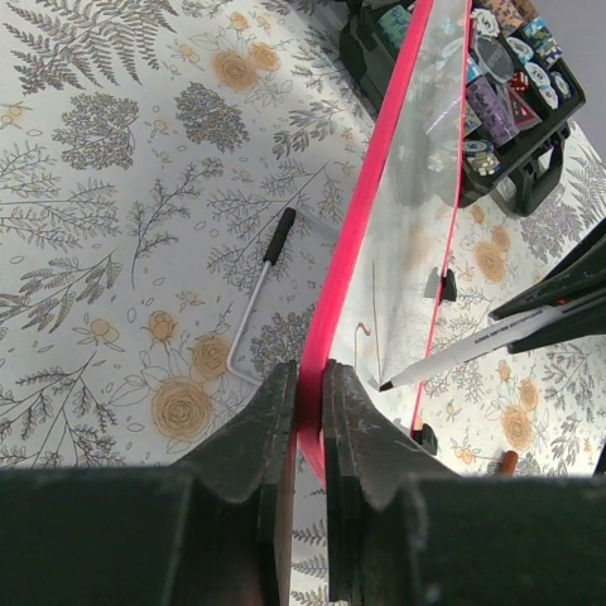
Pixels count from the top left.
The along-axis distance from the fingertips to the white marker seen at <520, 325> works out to 2.3 inches.
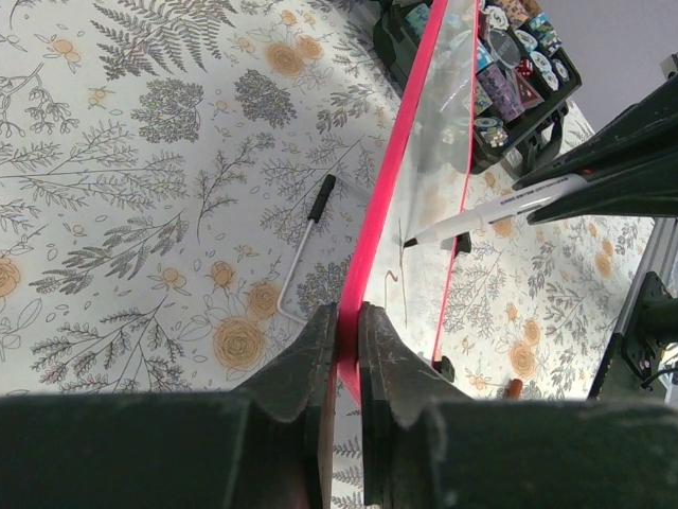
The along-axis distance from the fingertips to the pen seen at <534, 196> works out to 2.5 inches.
